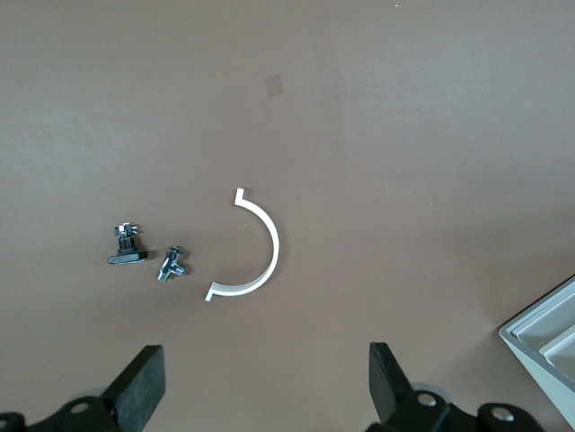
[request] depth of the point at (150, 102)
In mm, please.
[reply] approximately 533 mm
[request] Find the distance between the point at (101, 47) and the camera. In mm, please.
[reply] approximately 518 mm
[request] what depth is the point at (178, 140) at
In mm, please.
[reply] approximately 545 mm
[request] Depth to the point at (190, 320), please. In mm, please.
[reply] approximately 602 mm
